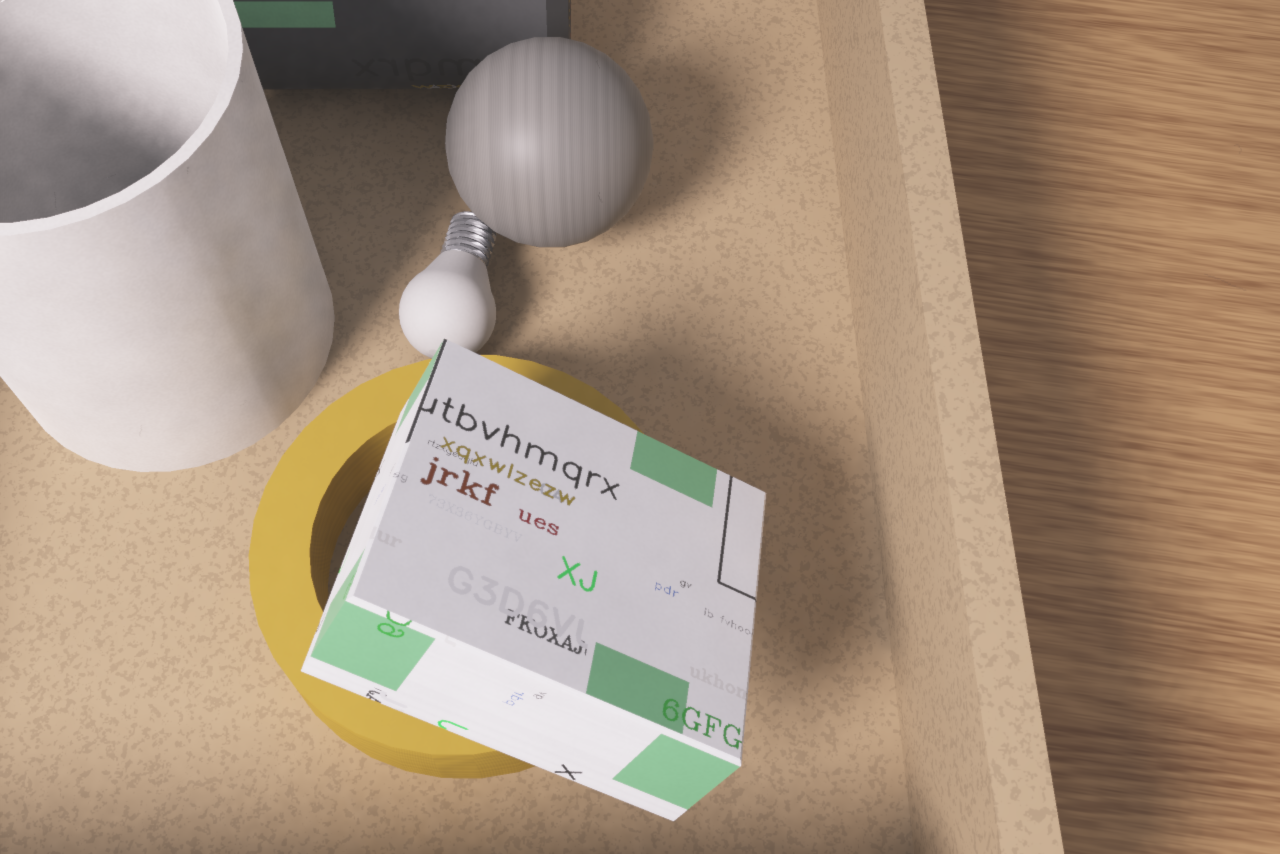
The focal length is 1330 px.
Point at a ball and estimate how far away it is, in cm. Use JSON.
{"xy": [549, 142], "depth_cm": 33.8}
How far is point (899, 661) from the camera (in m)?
0.330
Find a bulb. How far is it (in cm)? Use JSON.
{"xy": [453, 291], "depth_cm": 35.5}
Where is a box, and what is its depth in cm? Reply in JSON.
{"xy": [551, 588], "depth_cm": 26.1}
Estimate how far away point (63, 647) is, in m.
0.335
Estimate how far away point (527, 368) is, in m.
0.347
